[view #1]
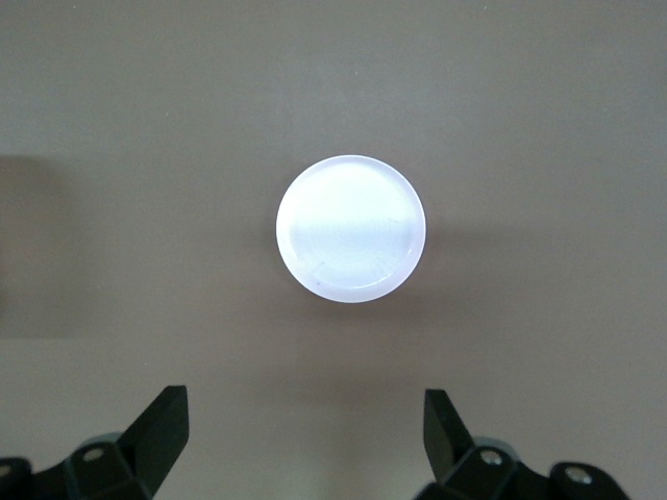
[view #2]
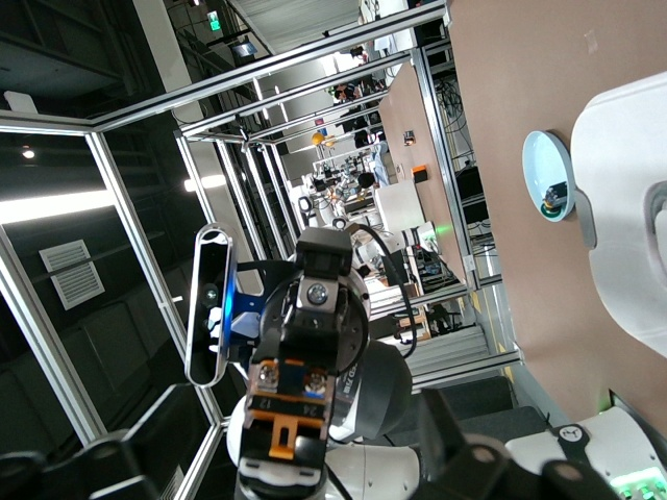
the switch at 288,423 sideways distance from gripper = Left by 0.6 cm
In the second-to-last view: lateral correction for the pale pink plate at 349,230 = Right
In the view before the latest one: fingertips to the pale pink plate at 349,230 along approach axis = 35.4 cm
